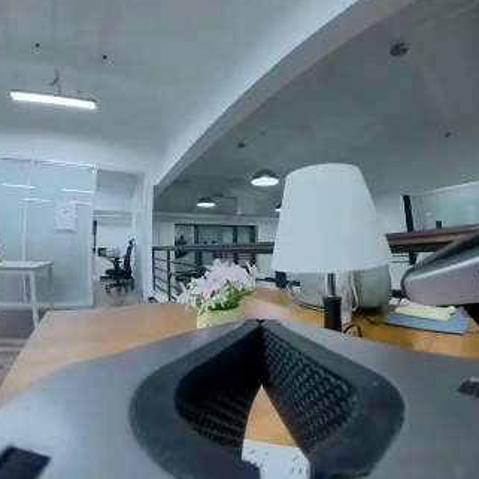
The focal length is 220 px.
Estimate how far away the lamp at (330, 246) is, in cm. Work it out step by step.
Actual span ≈ 17.8 cm
Edge pixels: (273, 267), (380, 229)
Span in the image = √((380 − 273)² + (267 − 229)²) = 114 px
Distance from the camera = focal length × actual span ÷ span in the image = 220 × 17.8 ÷ 114 = 34.4 cm
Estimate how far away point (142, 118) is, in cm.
400.6
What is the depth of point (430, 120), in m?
3.182
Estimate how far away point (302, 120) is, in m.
3.531
